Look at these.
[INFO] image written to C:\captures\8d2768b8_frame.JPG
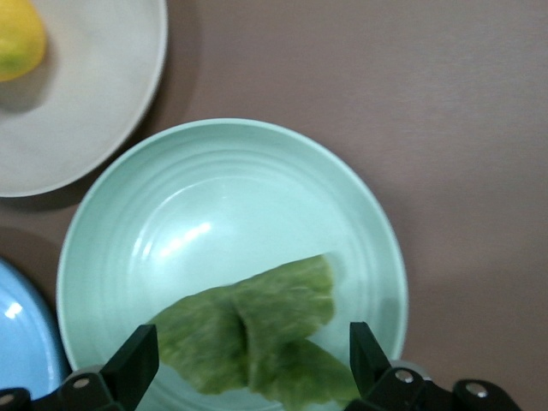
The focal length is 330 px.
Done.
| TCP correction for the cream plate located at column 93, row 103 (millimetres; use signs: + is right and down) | -106, -120 |
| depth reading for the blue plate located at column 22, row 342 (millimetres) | 208 |
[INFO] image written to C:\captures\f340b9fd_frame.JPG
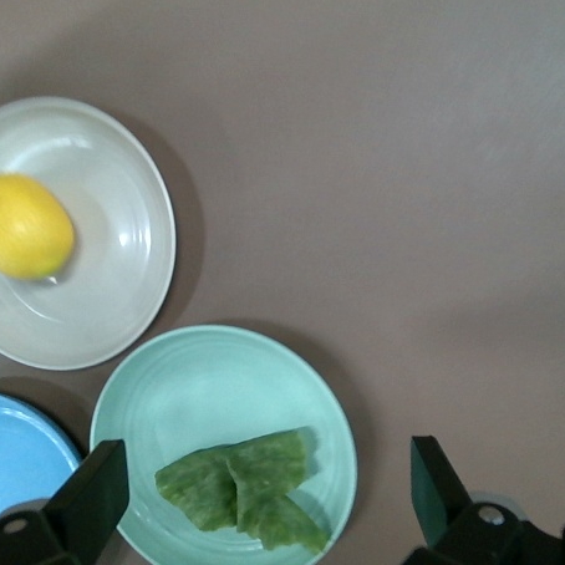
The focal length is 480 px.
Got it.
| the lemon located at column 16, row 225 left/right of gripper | left |
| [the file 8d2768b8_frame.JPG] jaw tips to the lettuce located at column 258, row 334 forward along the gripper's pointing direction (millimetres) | 11 |
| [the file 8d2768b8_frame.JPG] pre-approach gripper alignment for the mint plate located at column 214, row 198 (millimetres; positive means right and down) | -26, -60 |
